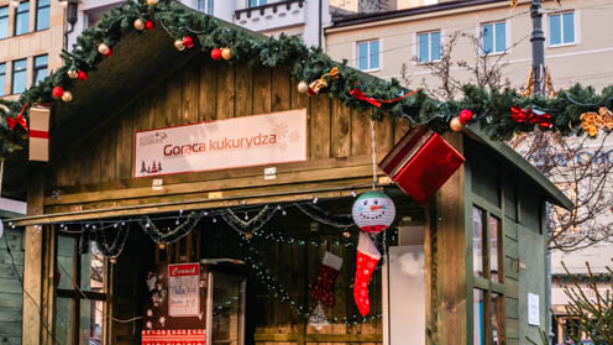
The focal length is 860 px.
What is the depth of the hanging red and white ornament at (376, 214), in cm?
510.2
